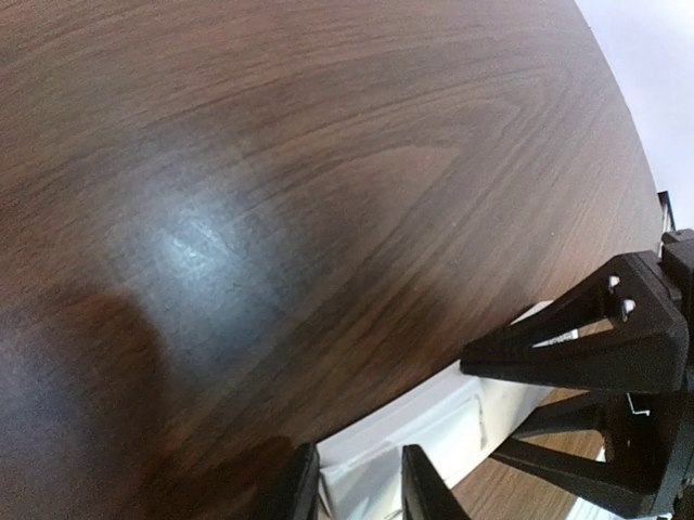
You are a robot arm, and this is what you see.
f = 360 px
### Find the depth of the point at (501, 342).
Roughly 12.7 centimetres.

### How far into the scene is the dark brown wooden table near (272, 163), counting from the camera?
Roughly 11.0 centimetres.

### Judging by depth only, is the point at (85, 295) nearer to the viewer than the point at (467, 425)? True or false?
True.

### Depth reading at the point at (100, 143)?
Roughly 8.1 centimetres.

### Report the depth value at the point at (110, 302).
Roughly 8.1 centimetres.

